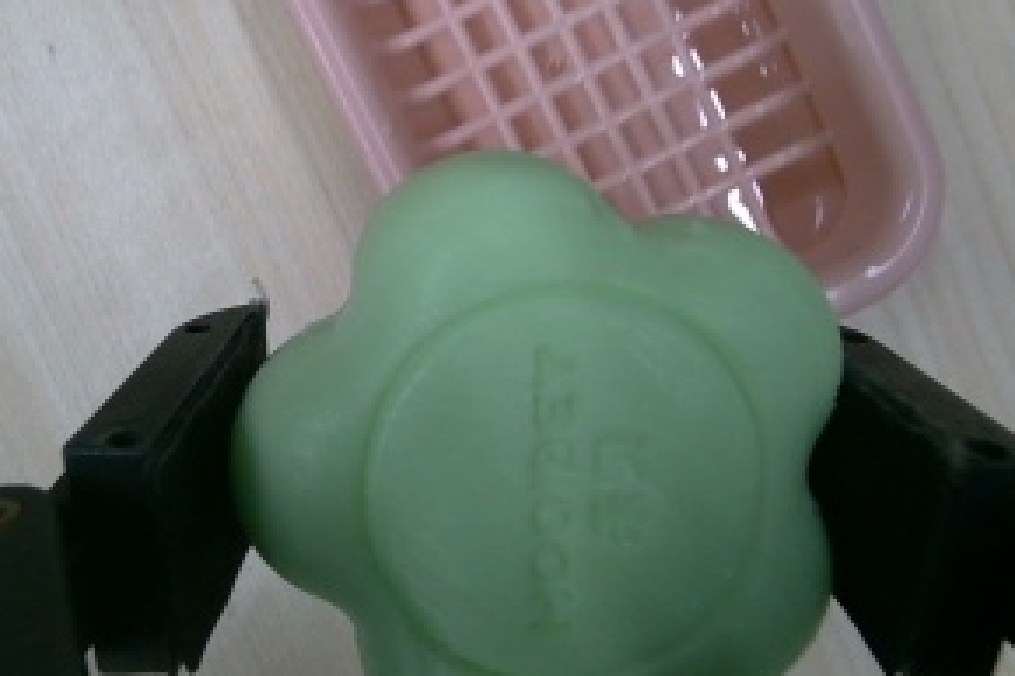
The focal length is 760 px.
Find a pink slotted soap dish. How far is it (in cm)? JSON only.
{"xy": [677, 36], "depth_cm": 13.7}
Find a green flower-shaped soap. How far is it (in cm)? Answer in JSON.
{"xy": [533, 457], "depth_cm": 6.5}
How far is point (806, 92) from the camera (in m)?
0.133
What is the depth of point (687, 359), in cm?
6.6
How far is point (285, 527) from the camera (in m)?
0.071
